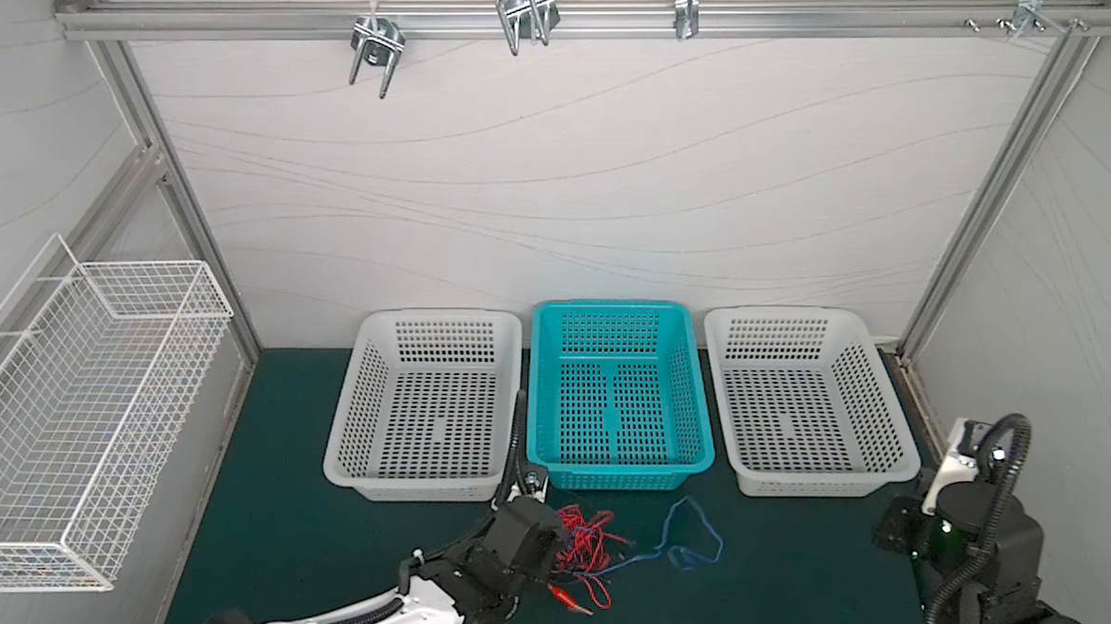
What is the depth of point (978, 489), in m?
0.528
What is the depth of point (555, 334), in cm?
119.5
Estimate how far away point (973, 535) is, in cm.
50.0
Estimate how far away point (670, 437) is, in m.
1.116
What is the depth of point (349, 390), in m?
1.056
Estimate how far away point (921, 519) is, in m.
0.625
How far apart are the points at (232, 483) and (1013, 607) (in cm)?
101.0
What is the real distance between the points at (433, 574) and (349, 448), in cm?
43.4
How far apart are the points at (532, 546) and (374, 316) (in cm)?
60.6
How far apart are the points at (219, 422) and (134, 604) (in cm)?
34.6
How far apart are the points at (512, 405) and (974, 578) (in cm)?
68.5
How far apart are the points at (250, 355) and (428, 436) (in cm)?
40.5
